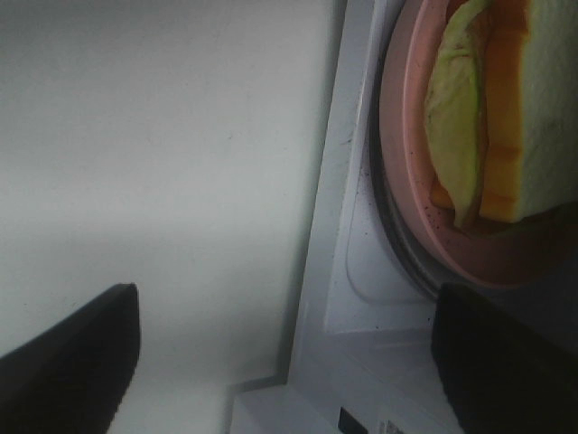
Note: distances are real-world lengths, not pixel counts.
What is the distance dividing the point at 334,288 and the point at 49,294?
0.147 meters

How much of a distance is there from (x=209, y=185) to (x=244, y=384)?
130mm

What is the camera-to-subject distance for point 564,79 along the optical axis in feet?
0.766

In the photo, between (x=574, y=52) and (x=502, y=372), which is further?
(x=574, y=52)

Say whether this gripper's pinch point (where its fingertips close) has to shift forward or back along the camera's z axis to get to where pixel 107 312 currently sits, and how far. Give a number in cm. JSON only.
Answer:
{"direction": "back", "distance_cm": 2.2}

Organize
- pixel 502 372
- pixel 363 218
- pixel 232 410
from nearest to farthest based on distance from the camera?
pixel 502 372 → pixel 363 218 → pixel 232 410

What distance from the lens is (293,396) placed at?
0.855 feet

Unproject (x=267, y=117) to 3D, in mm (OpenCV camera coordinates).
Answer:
(-13, -50, 274)

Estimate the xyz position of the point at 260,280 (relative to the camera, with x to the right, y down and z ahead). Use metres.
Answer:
(-0.018, 0.051, 0.285)

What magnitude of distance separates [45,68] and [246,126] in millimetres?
106

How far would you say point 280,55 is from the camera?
0.273 metres

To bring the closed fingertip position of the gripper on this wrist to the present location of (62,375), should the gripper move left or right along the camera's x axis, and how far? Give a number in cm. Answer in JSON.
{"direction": "left", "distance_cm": 4.0}

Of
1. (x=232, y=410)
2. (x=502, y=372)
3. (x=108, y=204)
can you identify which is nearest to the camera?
(x=502, y=372)

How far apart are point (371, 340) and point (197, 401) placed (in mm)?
113

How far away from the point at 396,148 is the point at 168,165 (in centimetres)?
12.3

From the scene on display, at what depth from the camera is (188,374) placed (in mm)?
270

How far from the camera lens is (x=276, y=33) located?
0.270 metres

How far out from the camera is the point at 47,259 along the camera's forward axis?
8.93 inches

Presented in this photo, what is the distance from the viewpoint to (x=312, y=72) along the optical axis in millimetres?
284

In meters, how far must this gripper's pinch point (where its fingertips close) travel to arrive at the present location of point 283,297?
0.177

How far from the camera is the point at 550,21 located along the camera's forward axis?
222mm

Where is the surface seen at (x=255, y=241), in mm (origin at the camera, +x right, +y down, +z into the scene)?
(-21, 26, 281)

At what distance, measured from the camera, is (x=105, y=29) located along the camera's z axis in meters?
0.227

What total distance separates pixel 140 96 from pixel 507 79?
0.186 metres

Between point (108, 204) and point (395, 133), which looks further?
point (108, 204)

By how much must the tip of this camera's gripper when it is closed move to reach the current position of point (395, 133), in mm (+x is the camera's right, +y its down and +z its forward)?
(50, -63, 95)

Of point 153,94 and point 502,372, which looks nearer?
point 502,372
